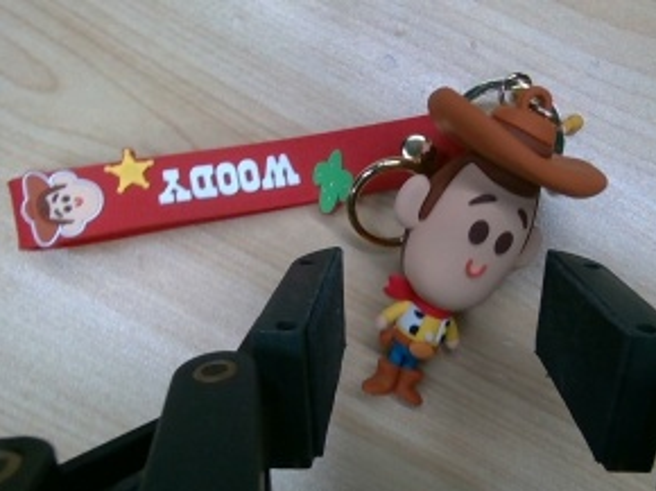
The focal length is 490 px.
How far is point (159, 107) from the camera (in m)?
0.13
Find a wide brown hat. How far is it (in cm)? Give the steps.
Pixel: (510, 136)
Edges: (504, 169), (543, 90)
Size in the image = √((543 - 504)² + (169 - 90)²) = 88 px
Actual size ≈ 1.5 cm
Depth = focal length × actual size / size in the image = 490 × 1.5 / 88 = 8.4 cm
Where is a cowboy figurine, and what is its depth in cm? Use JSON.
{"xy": [464, 209], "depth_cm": 9.9}
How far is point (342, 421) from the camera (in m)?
0.12
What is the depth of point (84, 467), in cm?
6.4
